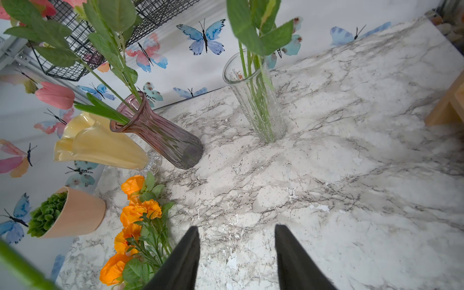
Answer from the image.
<question>Does the hand have to go higher or lower in its camera image to point at the tulip located at (58, 96)? Format: JSON</question>
<answer>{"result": "up"}</answer>
<question>Quick one: fingertip distance to the creamy yellow vase located at (89, 142) (millimeters)? Format: JSON</question>
<answer>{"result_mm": 432}</answer>
<question>Along the approach axis only, how far from the fingertips to the tulip located at (58, 96) (millimeters)? Format: JSON</question>
<answer>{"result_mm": 215}</answer>
